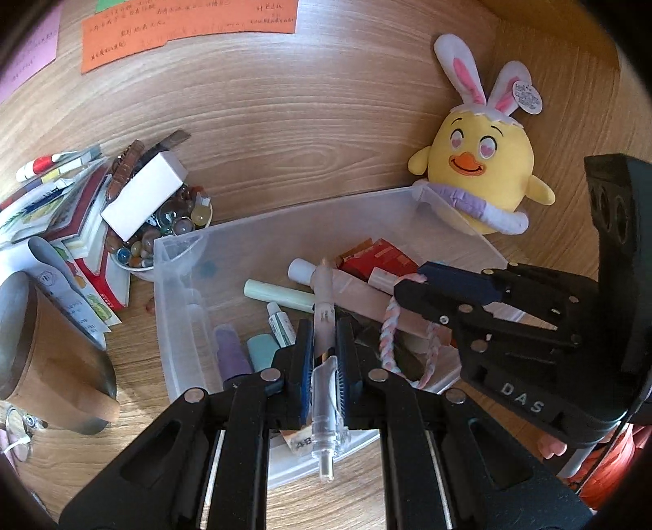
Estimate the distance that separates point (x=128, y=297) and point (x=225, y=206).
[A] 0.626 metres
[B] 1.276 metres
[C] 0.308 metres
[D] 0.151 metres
D
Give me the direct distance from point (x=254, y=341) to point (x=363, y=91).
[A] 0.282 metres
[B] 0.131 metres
A
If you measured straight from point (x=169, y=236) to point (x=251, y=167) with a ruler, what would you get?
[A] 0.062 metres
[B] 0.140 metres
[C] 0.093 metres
B
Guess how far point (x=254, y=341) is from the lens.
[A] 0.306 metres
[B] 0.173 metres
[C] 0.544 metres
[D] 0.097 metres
B
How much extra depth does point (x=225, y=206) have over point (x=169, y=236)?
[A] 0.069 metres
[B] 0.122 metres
B
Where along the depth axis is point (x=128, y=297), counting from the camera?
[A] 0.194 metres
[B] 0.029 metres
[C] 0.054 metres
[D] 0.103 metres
A
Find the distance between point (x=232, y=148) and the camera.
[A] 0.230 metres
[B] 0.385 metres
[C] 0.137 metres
A
